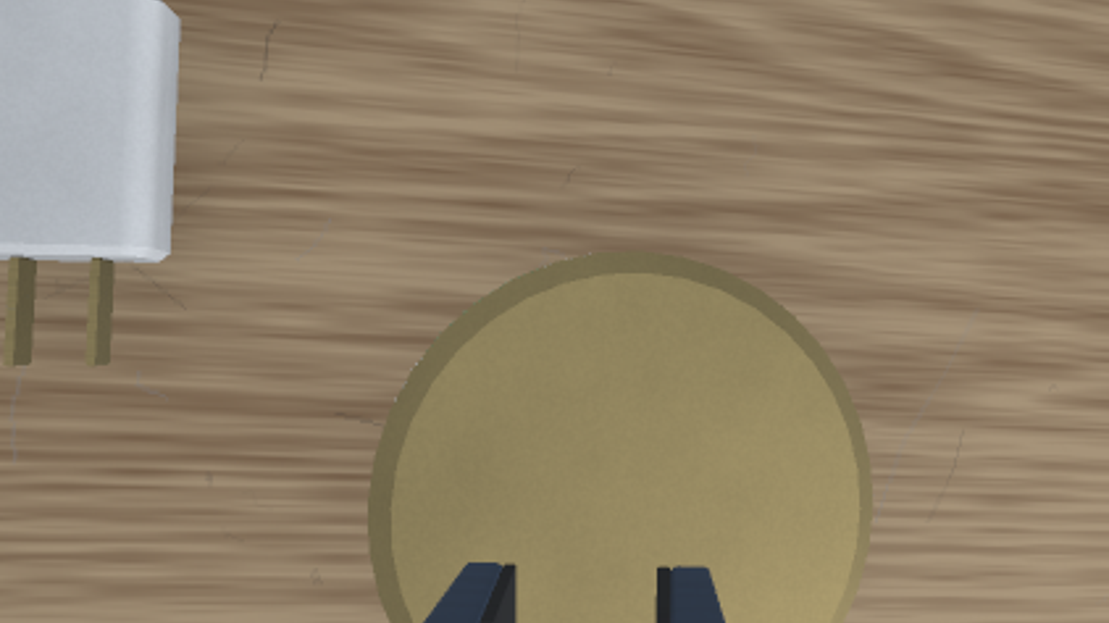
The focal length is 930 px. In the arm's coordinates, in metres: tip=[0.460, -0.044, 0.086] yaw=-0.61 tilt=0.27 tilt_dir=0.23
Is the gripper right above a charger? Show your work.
Charger: at (82, 143)
Going straight down, the gripper lands at: (567, 551)
Gap right in the image ≈ -0.082 m
Gap up in the image ≈ 0.067 m
Image right, in the arm's axes = (cos(yaw), sin(yaw)) = (cos(-0.61), sin(-0.61)) = (0.820, -0.573)
Image up, in the arm's axes = (-sin(yaw), cos(yaw)) = (0.573, 0.820)
Move = gap right × image right + gap up × image up = -0.082 × (0.820, -0.573) + 0.067 × (0.573, 0.820) = (-0.029, 0.102) m
Goal = tip + move = (0.460, -0.044) + (-0.029, 0.102) = (0.431, 0.058) m
Distance to move = √((-0.029)² + 0.102²) = 0.106 m
Lined up (within 0.02 m)? 0.106 ≥ 0.02, so no
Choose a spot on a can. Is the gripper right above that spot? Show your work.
Can: at (621, 479)
Going straight down, the gripper lands at: (567, 551)
Gap right in the image ≈ 0.009 m
Gap up in the image ≈ 0.012 m
Image right, in the arm's axes = (cos(yaw), sin(yaw)) = (cos(-0.61), sin(-0.61)) = (0.820, -0.573)
Image up, in the arm's axes = (-sin(yaw), cos(yaw)) = (0.573, 0.820)
Move = gap right × image right + gap up × image up = 0.009 × (0.820, -0.573) + 0.012 × (0.573, 0.820) = (0.014, 0.005) m
Goal = tip + move = (0.460, -0.044) + (0.014, 0.005) = (0.474, -0.039) m
Distance to move = √(0.014² + 0.005²) = 0.015 m
Lined up (within 0.02 m)? 0.015 < 0.02, so yes
